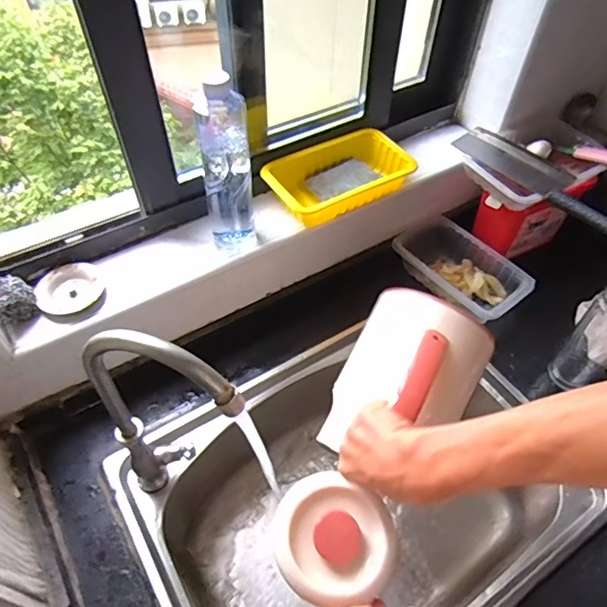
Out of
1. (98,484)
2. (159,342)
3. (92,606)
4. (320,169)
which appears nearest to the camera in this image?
(159,342)

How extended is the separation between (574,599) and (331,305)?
0.51 m

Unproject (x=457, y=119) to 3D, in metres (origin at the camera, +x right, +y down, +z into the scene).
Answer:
(0.276, -0.329, 0.898)

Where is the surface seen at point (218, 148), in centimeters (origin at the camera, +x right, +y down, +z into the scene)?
(-10.3, -18.7, 60.6)

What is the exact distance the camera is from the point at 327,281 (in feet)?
2.80

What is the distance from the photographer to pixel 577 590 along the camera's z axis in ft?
1.91

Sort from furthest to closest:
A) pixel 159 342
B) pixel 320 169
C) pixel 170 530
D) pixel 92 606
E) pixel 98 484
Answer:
1. pixel 320 169
2. pixel 170 530
3. pixel 98 484
4. pixel 92 606
5. pixel 159 342

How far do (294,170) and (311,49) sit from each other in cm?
117.8

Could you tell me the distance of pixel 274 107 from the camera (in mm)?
1840

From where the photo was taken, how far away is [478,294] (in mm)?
845

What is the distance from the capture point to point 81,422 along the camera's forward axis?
27.25 inches

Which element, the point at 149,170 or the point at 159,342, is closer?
the point at 159,342

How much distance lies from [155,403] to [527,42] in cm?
74.7

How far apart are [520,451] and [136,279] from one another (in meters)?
0.51

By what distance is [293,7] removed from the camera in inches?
64.49

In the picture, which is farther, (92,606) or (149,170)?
(149,170)

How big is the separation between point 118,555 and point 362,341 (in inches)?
15.28

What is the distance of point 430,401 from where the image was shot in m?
0.57

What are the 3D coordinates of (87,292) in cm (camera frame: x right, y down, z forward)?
(-27.6, -1.4, 64.1)

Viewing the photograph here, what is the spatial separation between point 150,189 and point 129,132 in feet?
0.29

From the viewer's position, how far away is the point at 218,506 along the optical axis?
782 mm

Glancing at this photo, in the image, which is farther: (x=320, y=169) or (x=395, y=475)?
(x=320, y=169)

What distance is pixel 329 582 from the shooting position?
488 mm
